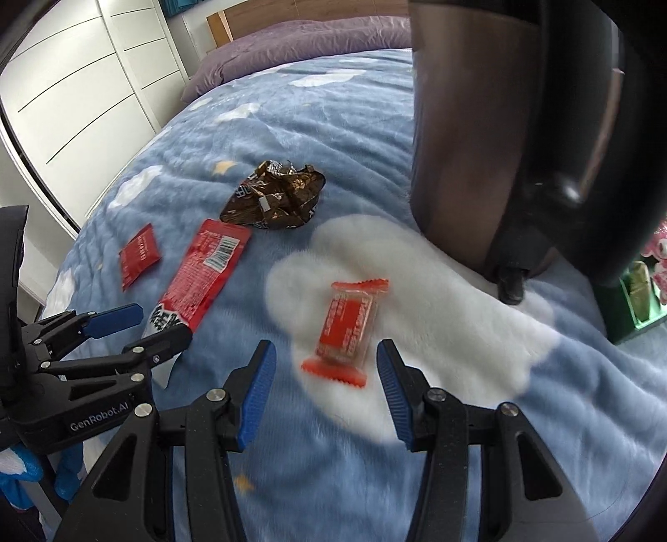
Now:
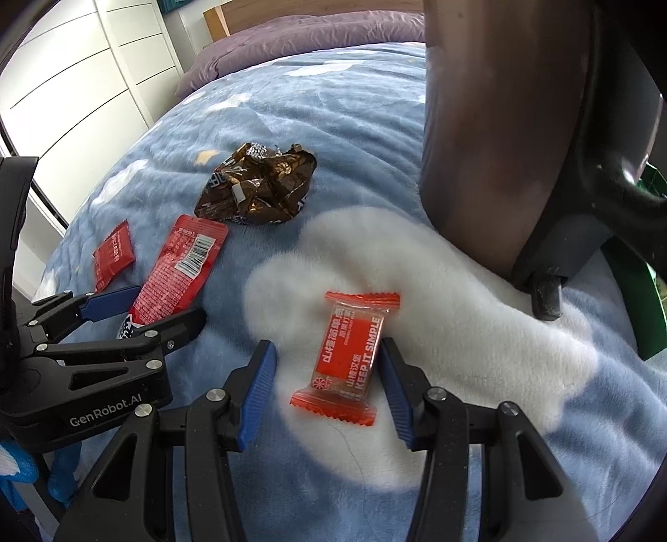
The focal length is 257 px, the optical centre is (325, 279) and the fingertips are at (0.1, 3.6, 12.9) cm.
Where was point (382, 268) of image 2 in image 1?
[376, 261]
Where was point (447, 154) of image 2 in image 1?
[431, 161]
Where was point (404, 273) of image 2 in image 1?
[394, 265]
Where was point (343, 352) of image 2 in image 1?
[339, 327]
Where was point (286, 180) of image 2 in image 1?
[300, 193]
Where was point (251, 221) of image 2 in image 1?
[271, 226]
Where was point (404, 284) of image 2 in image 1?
[393, 273]
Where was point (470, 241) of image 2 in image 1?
[450, 241]
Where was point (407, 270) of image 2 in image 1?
[397, 262]
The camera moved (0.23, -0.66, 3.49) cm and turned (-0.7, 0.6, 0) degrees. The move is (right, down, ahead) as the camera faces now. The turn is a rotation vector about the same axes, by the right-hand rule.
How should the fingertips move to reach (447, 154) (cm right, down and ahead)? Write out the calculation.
Match in image 1: (431, 161)
Lens distortion: too large to triangulate
Depth by eye ≈ 11.1 cm
Right of the camera ≈ 6.3 cm
Down from the camera ≈ -6.5 cm
From the fingertips = (right, down, depth) − fingertips = (6.3, -6.5, 11.1) − (0.1, 3.6, 12.9) = (6.2, -10.1, -1.8) cm
Between the fingers? no
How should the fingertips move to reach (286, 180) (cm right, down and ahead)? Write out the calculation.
Match in image 1: (300, 193)
Lens distortion: too large to triangulate
Depth by eye ≈ 13.6 cm
Right of the camera ≈ -2.2 cm
Down from the camera ≈ -5.5 cm
From the fingertips = (right, down, depth) − fingertips = (-2.2, -5.5, 13.6) − (0.1, 3.6, 12.9) = (-2.3, -9.1, 0.7) cm
Between the fingers? no
